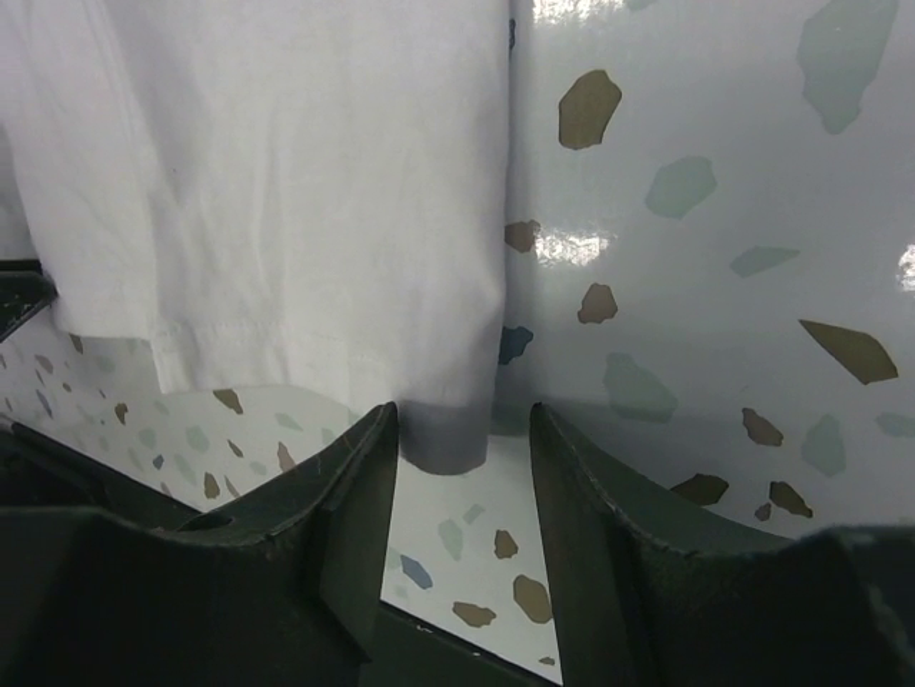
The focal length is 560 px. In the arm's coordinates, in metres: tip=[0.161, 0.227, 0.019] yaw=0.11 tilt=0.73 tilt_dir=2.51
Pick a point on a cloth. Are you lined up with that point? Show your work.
Cloth: at (262, 185)
Spot straight below the gripper: (466, 418)
Error right in the picture ~ -0.072 m
Error up in the picture ~ 0.055 m
Picture right, in the arm's axes = (cos(yaw), sin(yaw)) = (cos(0.11), sin(0.11)) = (0.994, 0.110)
Picture up, in the arm's axes = (-sin(yaw), cos(yaw)) = (-0.110, 0.994)
Move = error right * picture right + error up * picture up = -0.072 * (0.994, 0.110) + 0.055 * (-0.110, 0.994) = (-0.078, 0.047) m
Target = tip + move = (0.161, 0.227) + (-0.078, 0.047) = (0.083, 0.274) m
Length of the move = sqrt((-0.078)**2 + 0.047**2) = 0.091 m
Lined up (within 0.02 m)? 0.091 >= 0.02, so no
